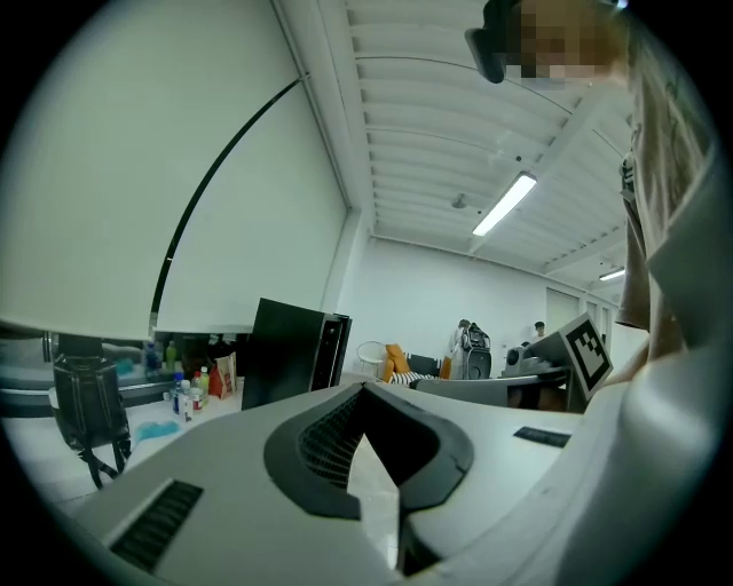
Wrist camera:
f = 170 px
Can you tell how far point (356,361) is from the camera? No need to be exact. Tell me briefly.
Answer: Around 2.9 metres.
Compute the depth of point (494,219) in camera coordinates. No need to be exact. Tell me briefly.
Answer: Around 1.7 metres.
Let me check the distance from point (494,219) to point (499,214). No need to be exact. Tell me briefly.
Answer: Somewhere around 0.1 metres.
